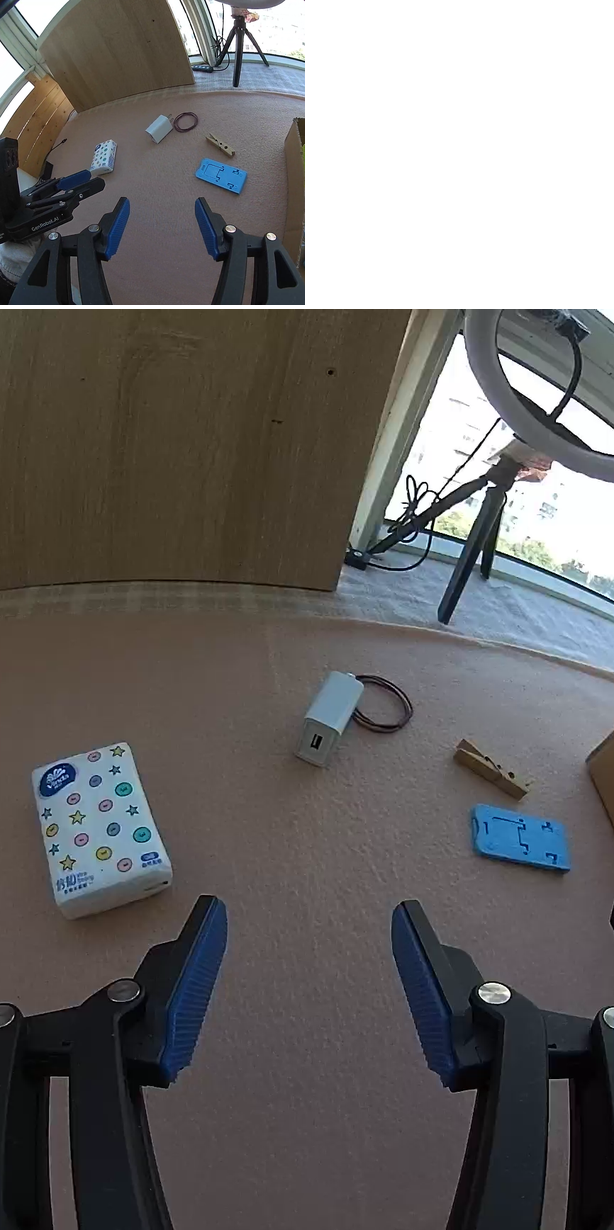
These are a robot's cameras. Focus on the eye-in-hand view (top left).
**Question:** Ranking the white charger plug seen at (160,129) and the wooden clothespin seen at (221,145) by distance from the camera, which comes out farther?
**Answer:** The white charger plug is the farther one.

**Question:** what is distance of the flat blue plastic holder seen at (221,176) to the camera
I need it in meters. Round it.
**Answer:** Looks like 0.20 meters.

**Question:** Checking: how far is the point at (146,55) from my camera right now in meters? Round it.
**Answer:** Around 0.34 meters.

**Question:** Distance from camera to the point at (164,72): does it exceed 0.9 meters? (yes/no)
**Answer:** no

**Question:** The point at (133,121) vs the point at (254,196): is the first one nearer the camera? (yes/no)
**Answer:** no

